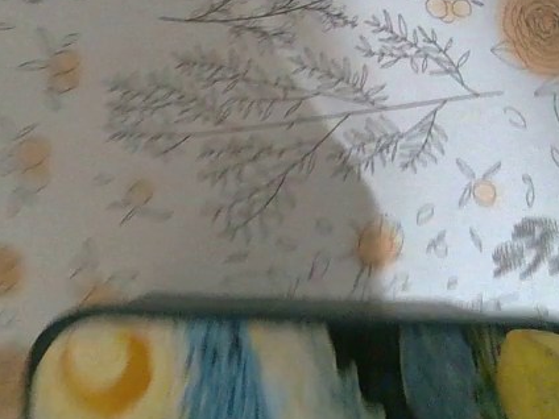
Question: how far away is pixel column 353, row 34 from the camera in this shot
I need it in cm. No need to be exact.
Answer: 20cm

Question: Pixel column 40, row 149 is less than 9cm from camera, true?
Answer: no

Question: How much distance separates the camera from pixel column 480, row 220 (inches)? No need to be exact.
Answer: 8in

